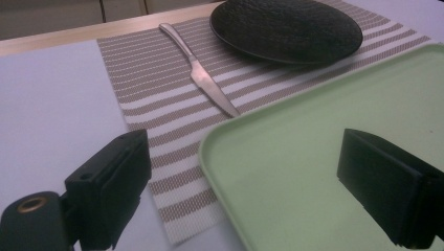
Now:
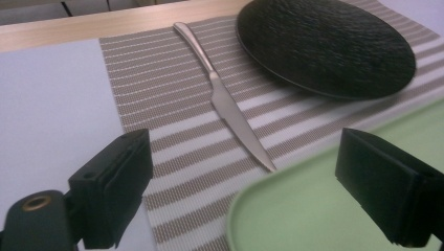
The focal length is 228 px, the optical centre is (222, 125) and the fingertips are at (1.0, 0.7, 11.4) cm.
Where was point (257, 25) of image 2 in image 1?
[229, 20]
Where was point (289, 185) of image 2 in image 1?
[253, 129]
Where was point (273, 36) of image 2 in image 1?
[244, 27]
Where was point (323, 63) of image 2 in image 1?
[286, 44]
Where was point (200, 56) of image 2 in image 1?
[181, 46]
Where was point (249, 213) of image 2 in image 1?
[219, 150]
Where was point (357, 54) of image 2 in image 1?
[316, 36]
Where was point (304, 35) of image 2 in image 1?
[270, 25]
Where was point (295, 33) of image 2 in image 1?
[263, 25]
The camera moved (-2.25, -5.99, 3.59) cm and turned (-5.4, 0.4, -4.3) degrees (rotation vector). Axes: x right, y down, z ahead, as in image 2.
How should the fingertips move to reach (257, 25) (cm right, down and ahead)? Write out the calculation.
Same point in image 1: (229, 20)
Lens distortion: small
Without the rotation = (229, 20) rotated by (5.4, -0.4, 4.3) degrees = (237, -6)
Disparity in y = -6 - 25 = -31 px
Pixels from centre = -6 - 125 = -131 px
Depth = (focal length × move down - pixels from centre × move ahead) / disparity = (228 × (-5.99) - (-131) × 3.59) / (-31) = (-1365.72 - (-470.29)) / (-31) = -895.43 / (-31) = 28.9 cm
Right of the camera = (x - centre x) × depth / focal length = (257 - 222) × 28.9 / 228 = 4.4 cm
Down from the camera = (y - centre y) × depth / focal length = (25 - 125) × 28.9 / 228 = -12.7 cm
From the fingertips = (right, down, depth) - fingertips = (4.4, -12.7, 28.9) - (1.0, 0.7, 11.4) = (3.4, -13.4, 17.5) cm
Between the fingers? no
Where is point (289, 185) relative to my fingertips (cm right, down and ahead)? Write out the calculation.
Same point in image 1: (253, 129)
Lens distortion: small
Without the rotation = (253, 129) rotated by (5.4, -0.4, 4.3) degrees = (252, 110)
Disparity in y = 110 - 185 = -75 px
Pixels from centre = 110 - 125 = -15 px
Depth = (focal length × move down - pixels from centre × move ahead) / disparity = (228 × (-5.99) - (-15) × 3.59) / (-75) = (-1365.72 - (-53.85)) / (-75) = -1311.87 / (-75) = 17.5 cm
Right of the camera = (x - centre x) × depth / focal length = (289 - 222) × 17.5 / 228 = 5.1 cm
Down from the camera = (y - centre y) × depth / focal length = (185 - 125) × 17.5 / 228 = 4.6 cm
From the fingertips = (right, down, depth) - fingertips = (5.1, 4.6, 17.5) - (1.0, 0.7, 11.4) = (4.1, 3.9, 6.1) cm
Between the fingers? no
